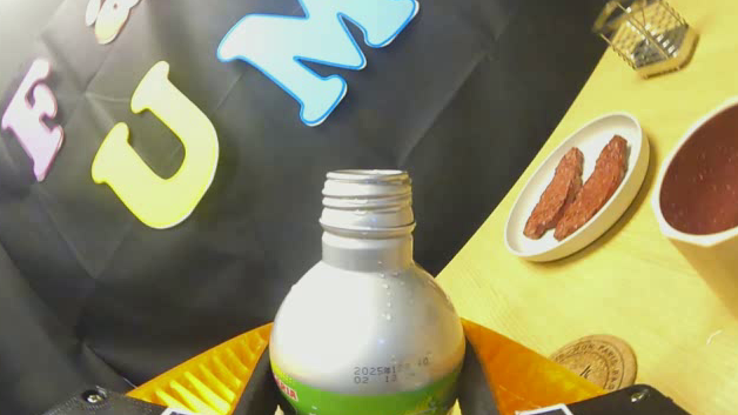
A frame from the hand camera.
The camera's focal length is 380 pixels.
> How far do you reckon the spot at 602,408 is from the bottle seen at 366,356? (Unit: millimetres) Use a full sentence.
A straight line from the spot at 602,408 to the bottle seen at 366,356 would be 64 mm long.
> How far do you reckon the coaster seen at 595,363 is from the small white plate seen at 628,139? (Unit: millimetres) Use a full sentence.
A straight line from the coaster seen at 595,363 to the small white plate seen at 628,139 would be 273 mm long.
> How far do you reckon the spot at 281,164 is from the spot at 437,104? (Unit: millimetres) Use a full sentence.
A straight line from the spot at 281,164 to the spot at 437,104 would be 294 mm long.
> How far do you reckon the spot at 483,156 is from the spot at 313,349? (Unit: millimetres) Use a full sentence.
A straight line from the spot at 483,156 to the spot at 313,349 would be 582 mm long.
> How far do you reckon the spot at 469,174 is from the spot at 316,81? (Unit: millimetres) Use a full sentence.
A straight line from the spot at 469,174 to the spot at 316,81 would be 322 mm long.
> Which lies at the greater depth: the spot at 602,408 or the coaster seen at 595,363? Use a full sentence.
Of the spot at 602,408 and the coaster seen at 595,363, the more remote from the camera is the coaster seen at 595,363.
